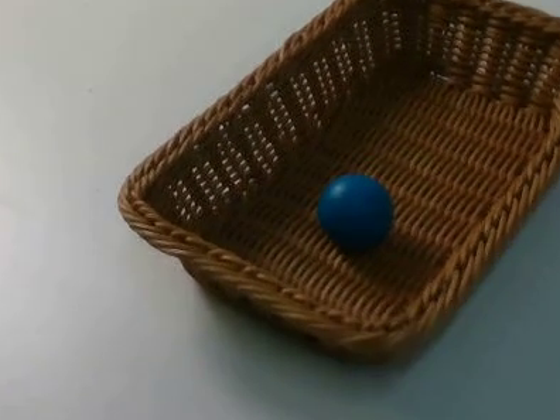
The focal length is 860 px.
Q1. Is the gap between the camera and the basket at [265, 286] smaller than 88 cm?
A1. yes

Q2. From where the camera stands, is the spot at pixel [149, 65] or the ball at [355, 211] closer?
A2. the ball at [355, 211]

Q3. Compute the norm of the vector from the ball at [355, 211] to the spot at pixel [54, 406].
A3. 19.1 cm

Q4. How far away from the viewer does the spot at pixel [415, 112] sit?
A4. 59.0 cm

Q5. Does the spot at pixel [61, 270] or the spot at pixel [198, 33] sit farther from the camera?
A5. the spot at pixel [198, 33]

